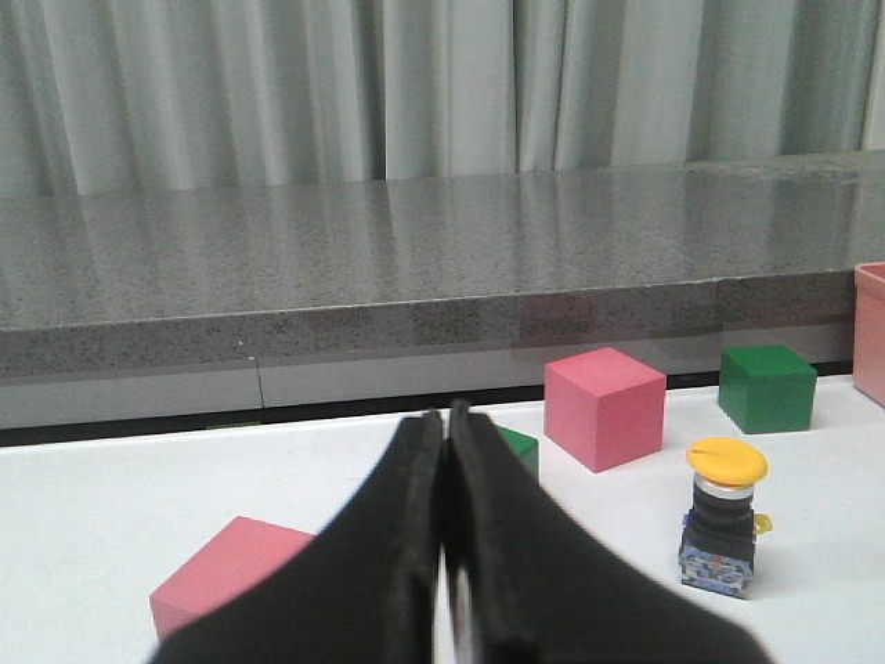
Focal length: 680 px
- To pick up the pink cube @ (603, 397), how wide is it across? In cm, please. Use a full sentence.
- The pink cube @ (603, 397) has a width of 8.2 centimetres.
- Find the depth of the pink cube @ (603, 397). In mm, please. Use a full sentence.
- From the viewpoint of this photo, the pink cube @ (603, 397) is 450 millimetres away.
